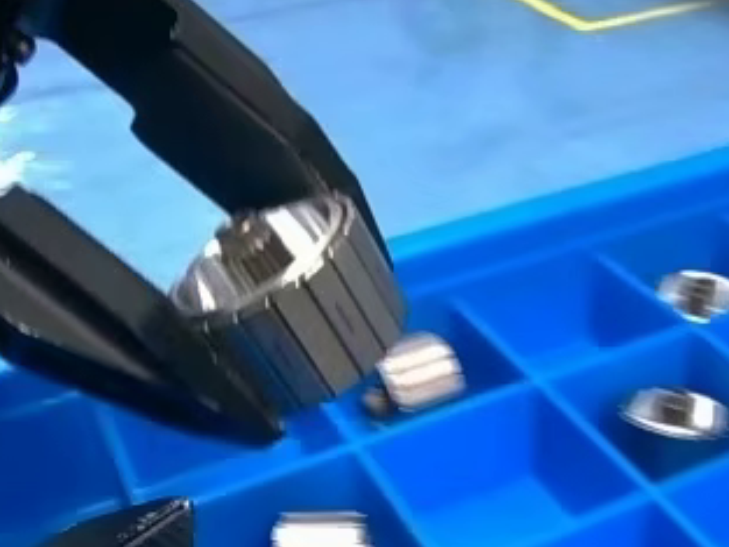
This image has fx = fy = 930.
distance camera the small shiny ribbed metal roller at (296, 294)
5.4 in
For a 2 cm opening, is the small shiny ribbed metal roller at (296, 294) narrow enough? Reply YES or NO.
NO
